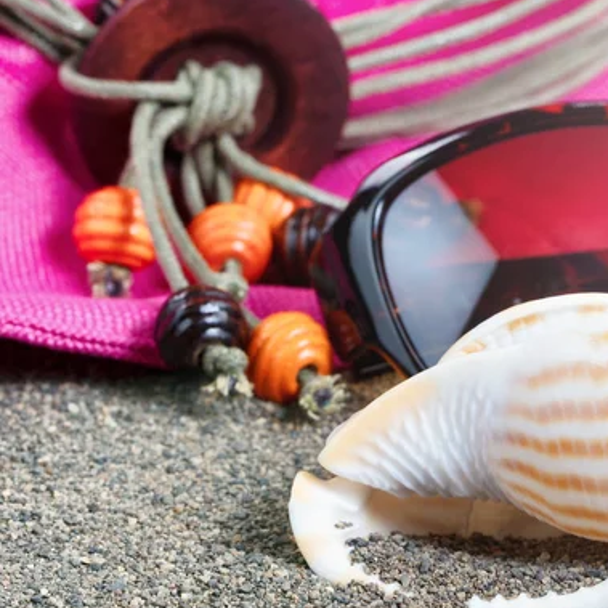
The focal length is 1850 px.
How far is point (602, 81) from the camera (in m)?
0.347
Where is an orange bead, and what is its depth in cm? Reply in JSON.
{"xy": [286, 355], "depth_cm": 27.6}
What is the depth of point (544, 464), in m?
0.225
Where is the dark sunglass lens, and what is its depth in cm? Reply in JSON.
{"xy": [555, 226], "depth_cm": 30.2}
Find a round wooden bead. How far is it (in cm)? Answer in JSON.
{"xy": [198, 324], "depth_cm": 27.2}
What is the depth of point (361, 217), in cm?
27.9
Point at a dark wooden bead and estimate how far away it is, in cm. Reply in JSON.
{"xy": [209, 40], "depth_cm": 30.5}
